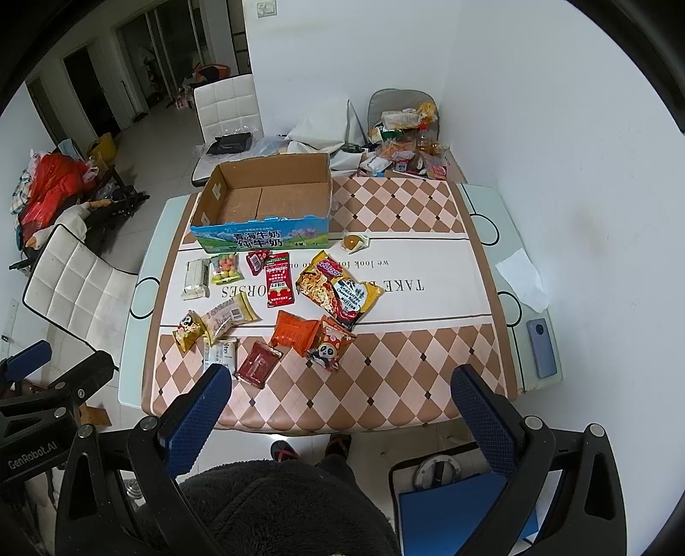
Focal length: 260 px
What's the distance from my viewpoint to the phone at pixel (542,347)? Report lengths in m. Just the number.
0.556
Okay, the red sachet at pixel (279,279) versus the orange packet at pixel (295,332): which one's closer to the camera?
orange packet
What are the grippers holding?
The grippers are not holding anything.
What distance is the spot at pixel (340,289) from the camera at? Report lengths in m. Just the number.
0.590
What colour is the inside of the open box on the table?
Cardboard brown
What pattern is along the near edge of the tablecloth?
Brown and cream diamonds
